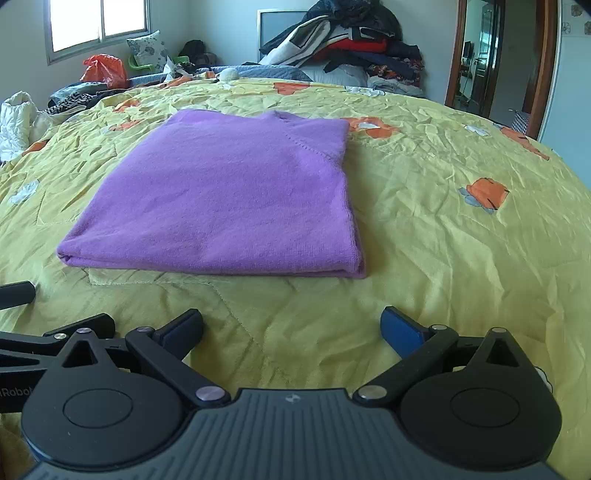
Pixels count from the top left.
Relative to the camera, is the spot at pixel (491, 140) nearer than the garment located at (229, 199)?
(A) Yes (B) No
(B)
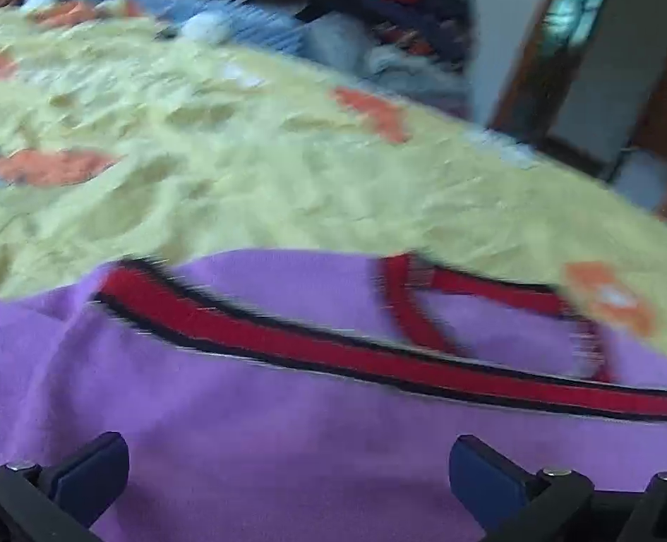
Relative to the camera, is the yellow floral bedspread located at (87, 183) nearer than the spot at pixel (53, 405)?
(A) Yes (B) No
(B)
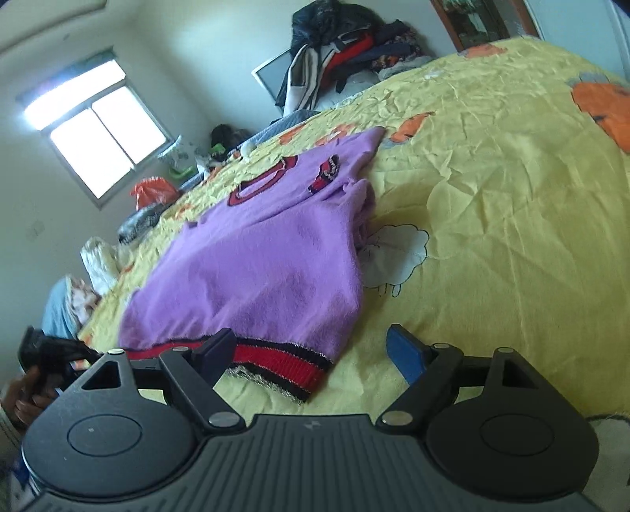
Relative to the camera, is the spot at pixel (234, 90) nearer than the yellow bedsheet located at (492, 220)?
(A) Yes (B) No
(B)
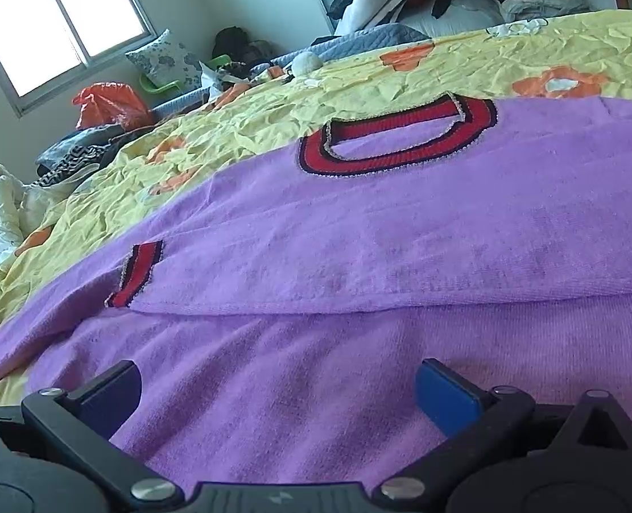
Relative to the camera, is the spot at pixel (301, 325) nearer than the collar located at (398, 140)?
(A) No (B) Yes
(B)
